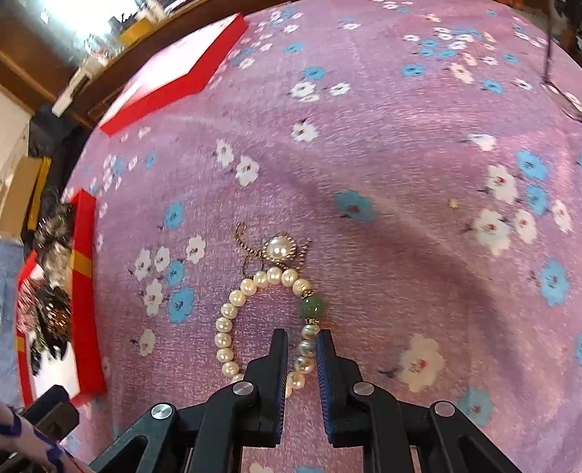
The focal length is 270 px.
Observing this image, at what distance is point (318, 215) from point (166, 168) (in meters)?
0.175

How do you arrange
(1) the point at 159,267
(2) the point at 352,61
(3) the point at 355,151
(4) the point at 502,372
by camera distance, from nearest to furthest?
(4) the point at 502,372 < (3) the point at 355,151 < (1) the point at 159,267 < (2) the point at 352,61

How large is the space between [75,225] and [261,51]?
32.1cm

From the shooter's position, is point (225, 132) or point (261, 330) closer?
point (261, 330)

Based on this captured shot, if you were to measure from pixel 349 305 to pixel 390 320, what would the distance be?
0.023m

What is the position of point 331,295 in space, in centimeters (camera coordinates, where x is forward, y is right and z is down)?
(13.4, 2.1, 3.1)

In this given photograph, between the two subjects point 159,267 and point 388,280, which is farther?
point 159,267

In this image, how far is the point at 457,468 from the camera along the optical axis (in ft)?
0.111

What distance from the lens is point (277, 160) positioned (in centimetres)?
18.7

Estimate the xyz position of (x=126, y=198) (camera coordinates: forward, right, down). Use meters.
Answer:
(0.252, -0.181, -0.047)

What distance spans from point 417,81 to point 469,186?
11.5cm

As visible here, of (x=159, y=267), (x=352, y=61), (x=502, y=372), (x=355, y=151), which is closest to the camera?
(x=502, y=372)

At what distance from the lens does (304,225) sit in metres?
0.158

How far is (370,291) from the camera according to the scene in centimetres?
12.8

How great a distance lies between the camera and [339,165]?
166 millimetres

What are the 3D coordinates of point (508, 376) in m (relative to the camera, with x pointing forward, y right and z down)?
(0.083, 0.108, 0.065)

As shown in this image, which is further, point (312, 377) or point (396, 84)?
point (396, 84)

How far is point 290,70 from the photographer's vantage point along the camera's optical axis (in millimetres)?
243

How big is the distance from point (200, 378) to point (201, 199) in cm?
13.2

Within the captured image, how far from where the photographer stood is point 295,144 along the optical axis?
0.616 feet

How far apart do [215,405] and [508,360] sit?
0.435 feet

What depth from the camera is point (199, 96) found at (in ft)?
0.945

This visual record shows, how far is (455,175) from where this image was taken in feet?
0.449
